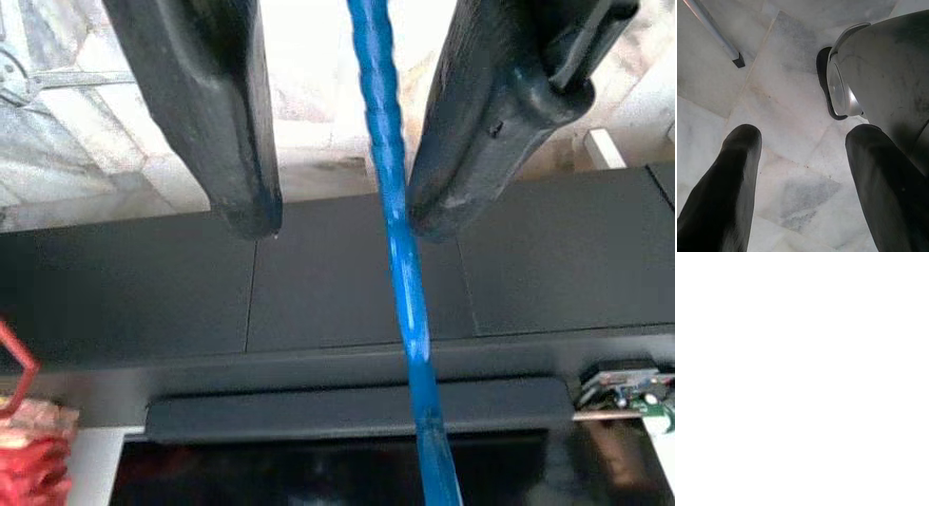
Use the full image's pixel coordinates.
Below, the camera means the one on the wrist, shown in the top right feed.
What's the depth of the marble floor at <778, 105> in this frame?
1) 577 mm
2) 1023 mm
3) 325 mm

1

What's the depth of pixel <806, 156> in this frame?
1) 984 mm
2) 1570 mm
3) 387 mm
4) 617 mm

4

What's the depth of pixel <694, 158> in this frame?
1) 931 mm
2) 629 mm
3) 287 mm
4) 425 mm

2

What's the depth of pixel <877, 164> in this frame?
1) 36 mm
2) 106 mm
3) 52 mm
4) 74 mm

4

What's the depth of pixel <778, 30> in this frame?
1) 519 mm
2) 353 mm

1

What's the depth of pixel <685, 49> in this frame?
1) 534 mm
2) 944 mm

1

